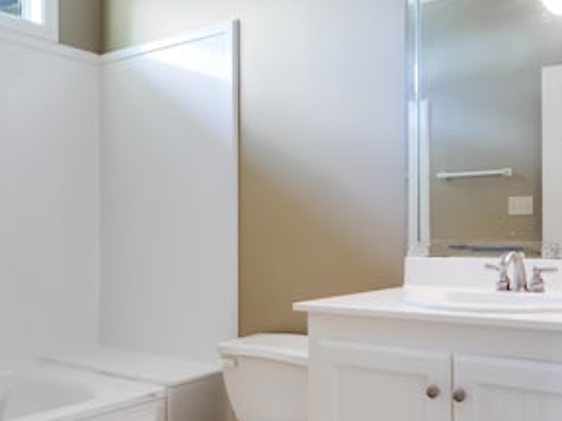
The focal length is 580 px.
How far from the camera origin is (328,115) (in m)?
2.23

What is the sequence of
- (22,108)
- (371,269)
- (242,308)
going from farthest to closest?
(22,108)
(242,308)
(371,269)

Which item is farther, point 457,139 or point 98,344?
point 98,344

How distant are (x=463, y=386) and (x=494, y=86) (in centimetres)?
106

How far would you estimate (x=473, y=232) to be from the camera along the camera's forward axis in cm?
182

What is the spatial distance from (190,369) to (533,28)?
187 centimetres

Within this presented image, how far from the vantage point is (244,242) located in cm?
250

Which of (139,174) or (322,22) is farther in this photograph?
(139,174)

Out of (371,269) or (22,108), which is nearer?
(371,269)

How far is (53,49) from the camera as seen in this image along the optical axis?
3.10m

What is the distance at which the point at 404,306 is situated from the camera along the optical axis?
1.36 m

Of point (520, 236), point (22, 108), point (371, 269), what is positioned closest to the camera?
point (520, 236)

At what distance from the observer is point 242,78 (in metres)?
2.56

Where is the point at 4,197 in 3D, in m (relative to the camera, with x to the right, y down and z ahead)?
(-1.16, -0.04, 2.91)

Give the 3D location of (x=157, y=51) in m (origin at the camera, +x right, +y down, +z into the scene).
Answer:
(-0.52, -0.72, 2.92)

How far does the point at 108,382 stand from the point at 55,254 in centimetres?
81

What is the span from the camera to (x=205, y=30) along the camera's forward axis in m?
2.70

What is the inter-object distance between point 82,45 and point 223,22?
924 millimetres

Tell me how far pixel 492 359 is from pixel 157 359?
191 cm

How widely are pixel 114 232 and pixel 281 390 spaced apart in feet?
4.84

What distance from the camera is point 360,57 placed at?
2147mm

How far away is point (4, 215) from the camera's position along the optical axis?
2905 mm

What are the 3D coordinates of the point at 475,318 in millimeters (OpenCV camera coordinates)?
(414, 232, 1171)
